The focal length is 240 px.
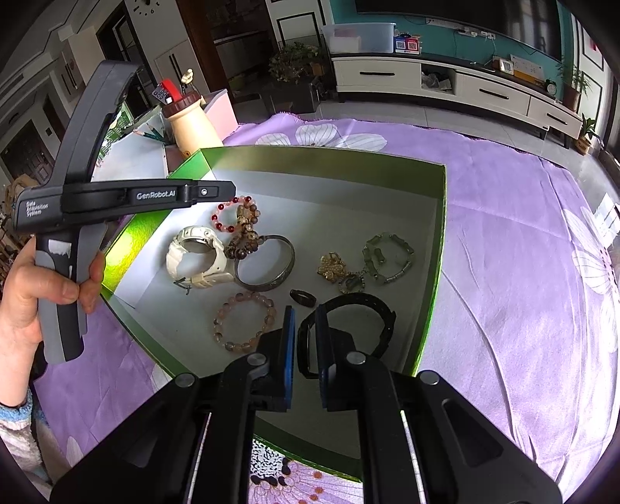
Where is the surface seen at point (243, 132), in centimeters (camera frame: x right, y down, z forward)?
(-12.4, -23.4, 41.4)

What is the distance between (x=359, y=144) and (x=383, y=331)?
0.268 m

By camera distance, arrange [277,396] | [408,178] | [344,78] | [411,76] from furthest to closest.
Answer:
[344,78] > [411,76] > [408,178] > [277,396]

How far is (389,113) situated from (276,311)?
5.117 feet

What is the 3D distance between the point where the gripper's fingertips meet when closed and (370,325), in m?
0.062

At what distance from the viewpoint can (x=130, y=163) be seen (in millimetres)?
330

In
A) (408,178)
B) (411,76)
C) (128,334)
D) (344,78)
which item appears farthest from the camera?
(344,78)

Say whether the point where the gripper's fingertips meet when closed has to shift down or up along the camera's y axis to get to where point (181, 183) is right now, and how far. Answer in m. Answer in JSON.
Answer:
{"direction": "up", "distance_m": 0.079}

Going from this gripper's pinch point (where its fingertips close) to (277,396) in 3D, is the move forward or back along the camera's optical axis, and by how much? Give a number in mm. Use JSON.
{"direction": "back", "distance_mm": 64}

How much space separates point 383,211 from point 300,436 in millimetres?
202

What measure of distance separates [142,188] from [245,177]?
0.171 meters

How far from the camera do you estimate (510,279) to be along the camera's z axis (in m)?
0.158

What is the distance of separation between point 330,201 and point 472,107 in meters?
1.711

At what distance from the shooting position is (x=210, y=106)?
1.196ft

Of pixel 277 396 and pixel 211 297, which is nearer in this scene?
pixel 277 396

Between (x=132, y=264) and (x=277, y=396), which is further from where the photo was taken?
(x=132, y=264)

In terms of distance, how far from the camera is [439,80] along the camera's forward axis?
1.124 m

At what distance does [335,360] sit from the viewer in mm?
80

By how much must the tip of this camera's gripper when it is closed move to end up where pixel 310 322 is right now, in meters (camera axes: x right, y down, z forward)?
(0.002, 0.013, 0.035)

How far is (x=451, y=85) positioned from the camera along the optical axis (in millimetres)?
1097

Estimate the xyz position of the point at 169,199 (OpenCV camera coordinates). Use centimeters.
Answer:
(-8.5, -3.2, 12.7)

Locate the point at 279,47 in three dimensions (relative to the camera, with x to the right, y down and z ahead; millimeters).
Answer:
(-221, -1680, 1420)

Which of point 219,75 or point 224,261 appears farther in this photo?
point 219,75

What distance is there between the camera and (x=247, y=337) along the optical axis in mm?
179

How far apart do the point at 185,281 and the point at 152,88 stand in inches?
150.77

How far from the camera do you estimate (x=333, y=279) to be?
0.190 meters

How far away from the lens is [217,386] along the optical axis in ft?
0.227
